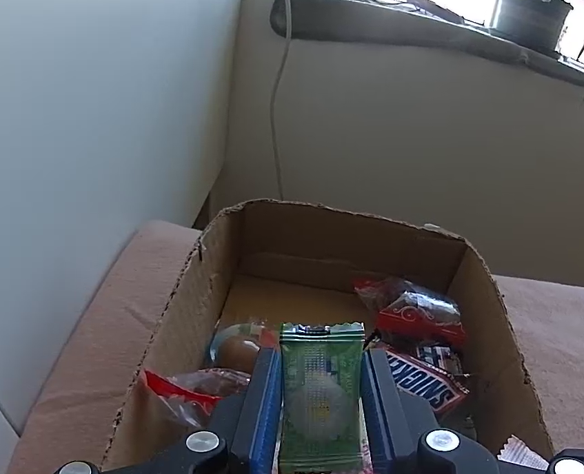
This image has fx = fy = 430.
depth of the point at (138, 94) 31.1 cm
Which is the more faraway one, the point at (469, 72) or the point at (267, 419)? the point at (469, 72)
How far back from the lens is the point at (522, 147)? 68.2 cm
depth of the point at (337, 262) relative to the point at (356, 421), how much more 19.0 cm
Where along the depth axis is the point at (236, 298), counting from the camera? 27.9 cm
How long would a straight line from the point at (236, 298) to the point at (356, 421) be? 18.2 cm
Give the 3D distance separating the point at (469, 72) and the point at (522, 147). 17.6 cm
